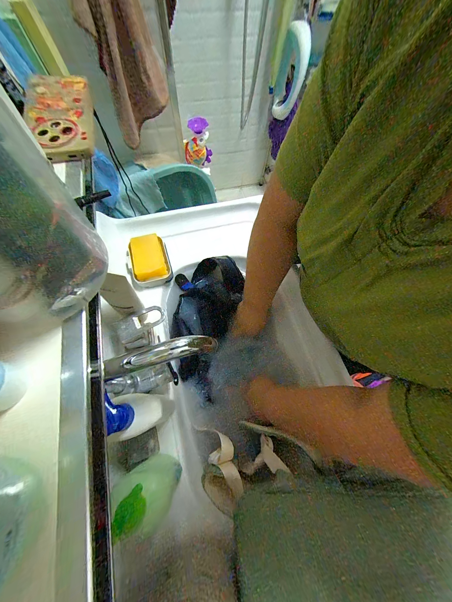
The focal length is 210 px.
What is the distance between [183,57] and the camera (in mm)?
913

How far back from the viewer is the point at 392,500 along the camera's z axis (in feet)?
0.915

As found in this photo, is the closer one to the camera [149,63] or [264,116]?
[149,63]

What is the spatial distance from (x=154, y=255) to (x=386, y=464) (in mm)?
571

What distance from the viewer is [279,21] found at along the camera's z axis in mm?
964

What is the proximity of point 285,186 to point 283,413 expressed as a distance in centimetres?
41.8

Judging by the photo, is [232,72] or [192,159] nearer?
[192,159]

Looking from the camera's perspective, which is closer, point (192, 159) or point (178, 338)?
point (178, 338)

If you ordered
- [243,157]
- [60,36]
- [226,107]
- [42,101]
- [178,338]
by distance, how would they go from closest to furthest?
[178,338] < [42,101] < [60,36] < [226,107] < [243,157]

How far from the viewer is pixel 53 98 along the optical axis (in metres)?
0.275

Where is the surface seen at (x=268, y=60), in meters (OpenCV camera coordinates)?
(0.223, -1.268, 1.107)

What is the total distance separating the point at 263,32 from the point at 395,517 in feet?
5.592

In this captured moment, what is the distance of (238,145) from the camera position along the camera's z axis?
1412 mm

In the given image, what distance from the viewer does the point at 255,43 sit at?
100.2cm

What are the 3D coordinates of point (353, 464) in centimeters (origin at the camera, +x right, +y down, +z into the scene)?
(19.7, 25.2, 32.4)

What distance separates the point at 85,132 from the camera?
0.837 feet

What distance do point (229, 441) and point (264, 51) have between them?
5.493 ft

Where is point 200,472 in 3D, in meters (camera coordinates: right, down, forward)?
(-0.049, 0.332, 0.407)

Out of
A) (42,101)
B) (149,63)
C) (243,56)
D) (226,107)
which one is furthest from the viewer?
(226,107)

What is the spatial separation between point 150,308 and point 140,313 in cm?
2.2

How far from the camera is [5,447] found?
144 millimetres

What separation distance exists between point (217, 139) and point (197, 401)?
60.97 inches

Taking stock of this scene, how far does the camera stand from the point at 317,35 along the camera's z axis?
2.994ft
